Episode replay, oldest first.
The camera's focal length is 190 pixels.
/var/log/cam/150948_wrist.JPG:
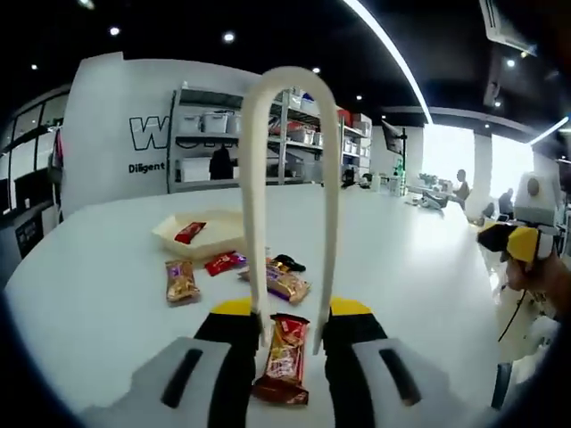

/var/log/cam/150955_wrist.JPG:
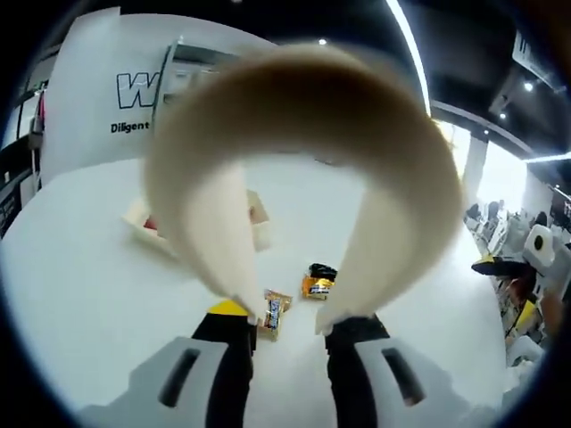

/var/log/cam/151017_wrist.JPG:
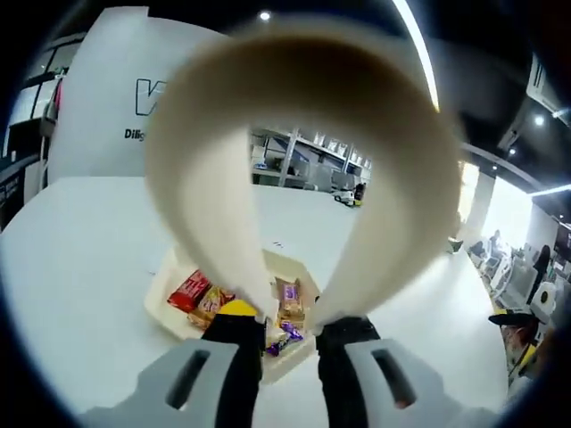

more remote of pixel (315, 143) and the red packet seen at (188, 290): pixel (315, 143)
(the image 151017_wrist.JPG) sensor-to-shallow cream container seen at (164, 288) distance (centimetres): 16
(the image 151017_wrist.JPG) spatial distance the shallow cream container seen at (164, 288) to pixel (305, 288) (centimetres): 17
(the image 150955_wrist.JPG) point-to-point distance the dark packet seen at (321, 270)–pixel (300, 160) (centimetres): 91
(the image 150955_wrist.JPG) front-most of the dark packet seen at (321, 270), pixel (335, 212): dark packet seen at (321, 270)
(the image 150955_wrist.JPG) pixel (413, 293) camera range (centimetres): 20
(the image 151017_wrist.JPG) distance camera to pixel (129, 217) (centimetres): 29
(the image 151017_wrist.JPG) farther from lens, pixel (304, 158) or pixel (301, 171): pixel (304, 158)
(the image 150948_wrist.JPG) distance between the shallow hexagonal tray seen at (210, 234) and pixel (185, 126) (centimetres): 190
